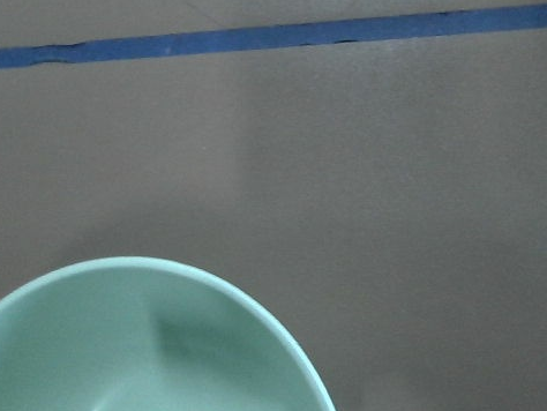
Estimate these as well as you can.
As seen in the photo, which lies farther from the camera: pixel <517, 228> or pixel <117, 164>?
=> Pixel <117, 164>
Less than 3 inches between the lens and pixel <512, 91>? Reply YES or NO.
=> NO
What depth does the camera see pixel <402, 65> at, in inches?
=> 8.4 inches
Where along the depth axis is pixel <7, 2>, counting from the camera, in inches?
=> 10.0 inches
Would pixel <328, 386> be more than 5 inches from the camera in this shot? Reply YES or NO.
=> YES
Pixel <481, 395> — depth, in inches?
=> 7.5 inches
